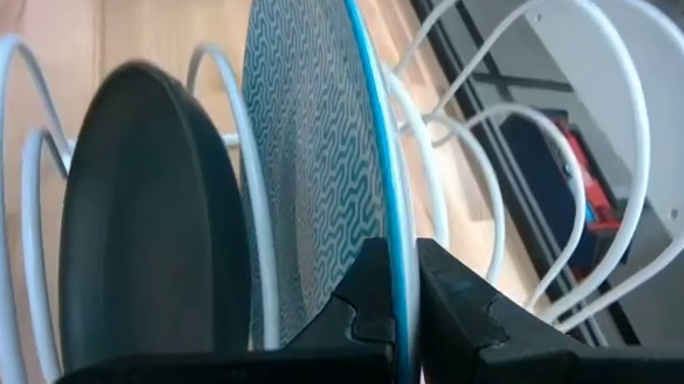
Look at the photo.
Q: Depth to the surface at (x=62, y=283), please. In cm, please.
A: 26.5 cm
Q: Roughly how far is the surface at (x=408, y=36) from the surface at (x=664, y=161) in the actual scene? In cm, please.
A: 37.9 cm
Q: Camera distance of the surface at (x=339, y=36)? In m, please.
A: 0.111 m
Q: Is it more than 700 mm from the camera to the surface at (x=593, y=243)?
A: Yes
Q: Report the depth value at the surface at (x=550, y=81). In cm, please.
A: 214.1 cm
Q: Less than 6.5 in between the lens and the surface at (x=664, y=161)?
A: No
